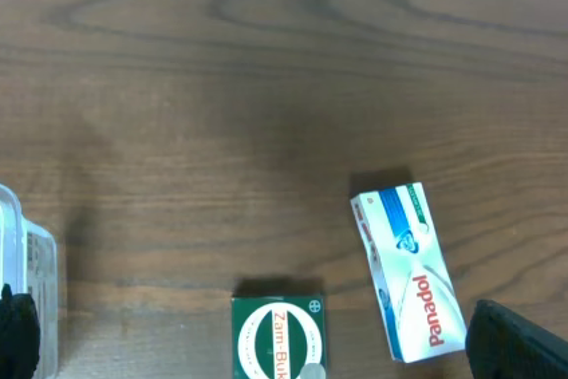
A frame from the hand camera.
Prompt: How far to the side of the end effector does the green Zam-Buk box at (277, 323) lie, in cm?
Response: right 1.6 cm

Prompt: If we only count the gripper's forward direction, how far is the green Zam-Buk box at (277, 323) from the fingertips, in cm?
Response: roughly 15.1 cm

